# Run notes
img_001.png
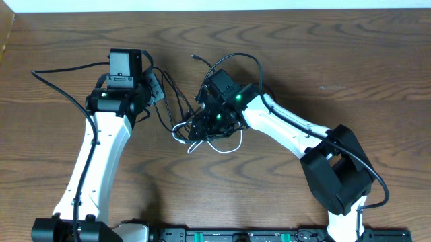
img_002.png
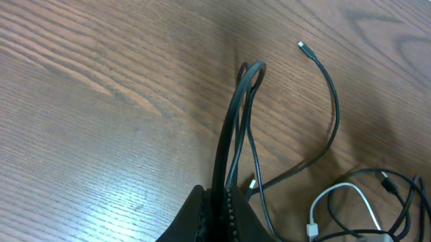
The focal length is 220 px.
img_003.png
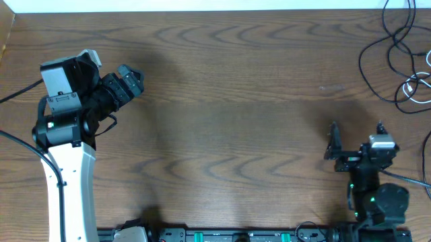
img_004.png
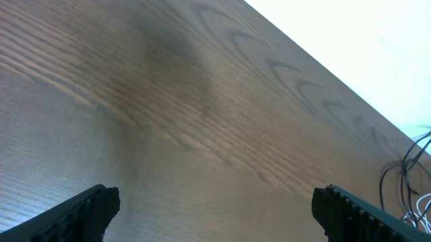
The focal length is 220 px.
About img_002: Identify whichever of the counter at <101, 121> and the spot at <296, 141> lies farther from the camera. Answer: the spot at <296, 141>
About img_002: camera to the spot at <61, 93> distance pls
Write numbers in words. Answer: twenty-four centimetres
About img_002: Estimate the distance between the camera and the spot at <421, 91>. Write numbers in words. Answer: thirty-four centimetres
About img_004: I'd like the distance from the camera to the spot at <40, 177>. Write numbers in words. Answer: twenty-six centimetres
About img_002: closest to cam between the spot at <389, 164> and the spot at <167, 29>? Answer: the spot at <167, 29>
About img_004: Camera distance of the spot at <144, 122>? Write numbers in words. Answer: thirty-three centimetres
